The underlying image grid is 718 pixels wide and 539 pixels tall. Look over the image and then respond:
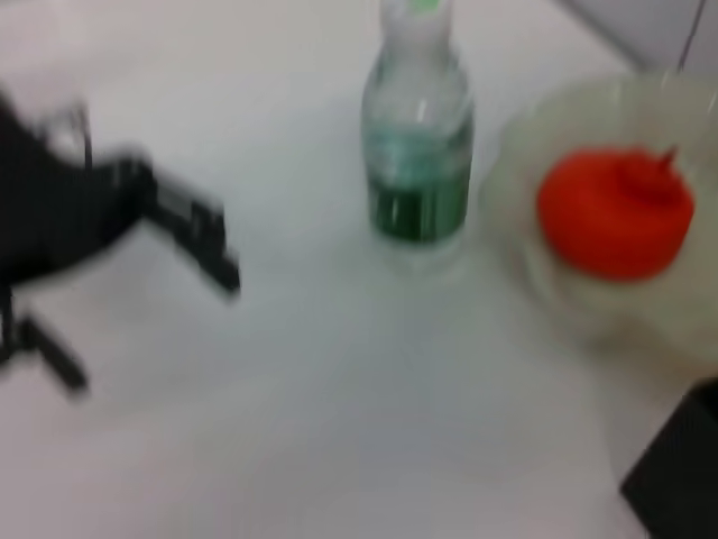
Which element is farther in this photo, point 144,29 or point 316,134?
point 144,29

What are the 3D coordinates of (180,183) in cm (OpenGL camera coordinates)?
(-13.4, 6.3, -48.8)

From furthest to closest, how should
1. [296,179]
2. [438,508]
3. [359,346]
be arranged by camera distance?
[296,179] > [359,346] > [438,508]

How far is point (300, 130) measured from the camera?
52.1 centimetres

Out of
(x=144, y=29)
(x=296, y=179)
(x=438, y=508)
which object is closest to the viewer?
(x=438, y=508)

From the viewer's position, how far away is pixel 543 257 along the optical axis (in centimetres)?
39.9

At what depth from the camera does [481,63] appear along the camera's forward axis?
0.56 metres

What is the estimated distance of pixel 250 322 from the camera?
1.337ft

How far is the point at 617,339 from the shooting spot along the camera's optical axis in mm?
386

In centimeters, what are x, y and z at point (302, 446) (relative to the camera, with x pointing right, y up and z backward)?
(-3.3, -9.1, -35.5)

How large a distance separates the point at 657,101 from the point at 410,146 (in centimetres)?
19.7

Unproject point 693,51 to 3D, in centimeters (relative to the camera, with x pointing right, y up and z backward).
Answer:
(22.9, 15.4, -48.1)

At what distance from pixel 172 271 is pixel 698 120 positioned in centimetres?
35.0

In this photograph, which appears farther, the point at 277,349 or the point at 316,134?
the point at 316,134

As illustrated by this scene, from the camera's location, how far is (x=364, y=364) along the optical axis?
38.4cm

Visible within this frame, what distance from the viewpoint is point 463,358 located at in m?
0.38

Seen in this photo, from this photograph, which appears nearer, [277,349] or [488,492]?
[488,492]

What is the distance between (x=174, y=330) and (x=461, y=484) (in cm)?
18.9

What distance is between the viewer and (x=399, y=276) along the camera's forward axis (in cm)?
42.3

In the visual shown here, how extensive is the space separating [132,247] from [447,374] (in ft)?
0.74

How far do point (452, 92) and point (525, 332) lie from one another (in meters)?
0.15

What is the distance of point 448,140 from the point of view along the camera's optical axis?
13.26 inches

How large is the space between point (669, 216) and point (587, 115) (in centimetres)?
9.3
